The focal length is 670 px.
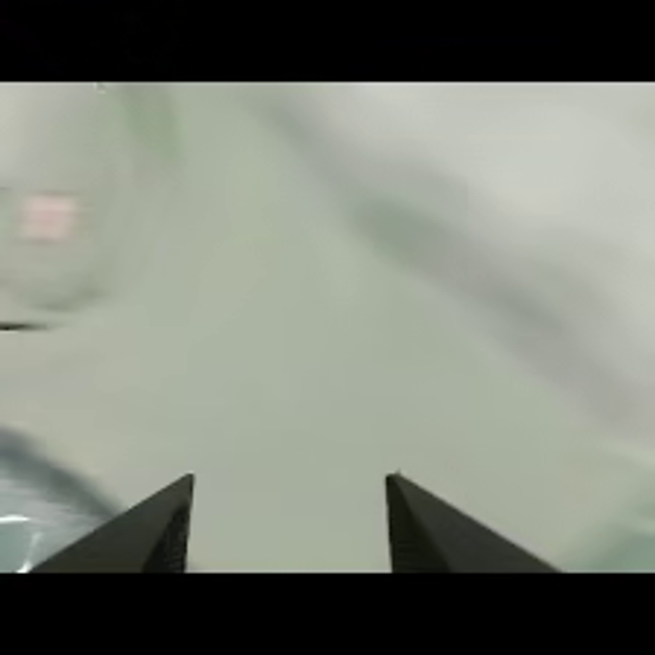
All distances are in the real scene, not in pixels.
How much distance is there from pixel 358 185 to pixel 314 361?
0.080 metres

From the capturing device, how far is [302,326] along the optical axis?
1.002 ft

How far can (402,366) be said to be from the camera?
0.297 meters

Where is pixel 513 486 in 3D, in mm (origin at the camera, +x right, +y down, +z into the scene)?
(100, 54, 293)

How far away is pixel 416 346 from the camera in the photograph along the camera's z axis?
0.294 m

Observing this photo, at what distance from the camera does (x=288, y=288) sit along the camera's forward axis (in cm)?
30.5

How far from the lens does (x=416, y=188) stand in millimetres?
286

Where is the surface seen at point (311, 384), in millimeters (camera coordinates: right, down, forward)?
(12, 10, 309)

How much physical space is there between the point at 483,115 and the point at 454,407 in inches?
4.84

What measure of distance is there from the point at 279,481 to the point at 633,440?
15.5 cm

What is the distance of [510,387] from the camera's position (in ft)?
0.943

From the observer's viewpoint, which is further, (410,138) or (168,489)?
(410,138)

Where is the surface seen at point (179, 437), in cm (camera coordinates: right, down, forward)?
(-5.1, 3.6, 33.0)

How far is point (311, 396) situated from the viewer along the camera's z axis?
1.016 ft

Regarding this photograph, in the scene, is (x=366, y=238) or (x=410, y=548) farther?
(x=366, y=238)

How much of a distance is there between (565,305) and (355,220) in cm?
9.5

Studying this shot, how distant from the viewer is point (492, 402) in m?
0.290

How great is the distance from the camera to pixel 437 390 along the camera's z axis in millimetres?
295

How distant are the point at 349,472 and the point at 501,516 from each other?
2.74 inches

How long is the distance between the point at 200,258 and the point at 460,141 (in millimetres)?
125

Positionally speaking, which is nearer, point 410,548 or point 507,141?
point 410,548
